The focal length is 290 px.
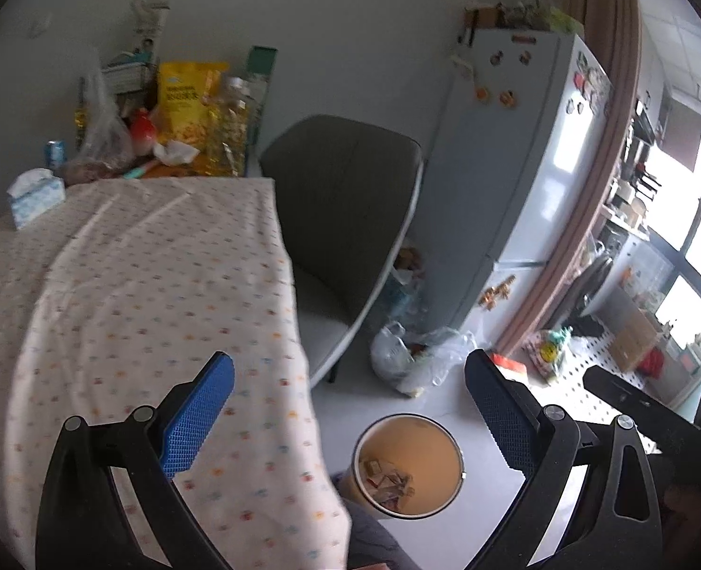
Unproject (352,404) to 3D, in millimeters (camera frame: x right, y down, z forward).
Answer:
(7, 448, 1025)

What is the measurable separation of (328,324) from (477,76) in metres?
1.033

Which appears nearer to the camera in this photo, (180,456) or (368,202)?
(180,456)

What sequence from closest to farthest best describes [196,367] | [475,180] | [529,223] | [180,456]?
1. [180,456]
2. [196,367]
3. [529,223]
4. [475,180]

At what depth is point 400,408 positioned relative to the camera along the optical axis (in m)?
1.055

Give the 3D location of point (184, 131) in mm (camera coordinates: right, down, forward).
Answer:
(-474, -432, 644)

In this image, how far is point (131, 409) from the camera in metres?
0.172

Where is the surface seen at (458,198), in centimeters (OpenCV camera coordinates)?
(42.2, -33.2, 104.0)

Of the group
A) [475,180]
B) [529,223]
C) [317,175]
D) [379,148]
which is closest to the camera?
[379,148]

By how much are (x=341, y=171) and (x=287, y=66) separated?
1.586 feet

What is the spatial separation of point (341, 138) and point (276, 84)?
0.371 metres

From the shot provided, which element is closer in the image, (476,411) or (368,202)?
(368,202)

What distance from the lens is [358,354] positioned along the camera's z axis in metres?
1.225

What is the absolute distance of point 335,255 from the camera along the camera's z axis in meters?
0.812

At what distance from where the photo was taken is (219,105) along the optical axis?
19.15 inches

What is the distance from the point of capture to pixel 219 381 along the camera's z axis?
0.324 ft

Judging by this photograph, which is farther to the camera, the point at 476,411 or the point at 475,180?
the point at 476,411

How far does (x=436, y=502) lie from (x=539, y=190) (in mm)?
929

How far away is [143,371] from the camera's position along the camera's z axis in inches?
8.01

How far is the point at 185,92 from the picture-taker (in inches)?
22.80

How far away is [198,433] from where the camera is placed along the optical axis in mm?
78

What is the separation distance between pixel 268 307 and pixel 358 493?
1.361 feet

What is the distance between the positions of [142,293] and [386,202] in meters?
0.553
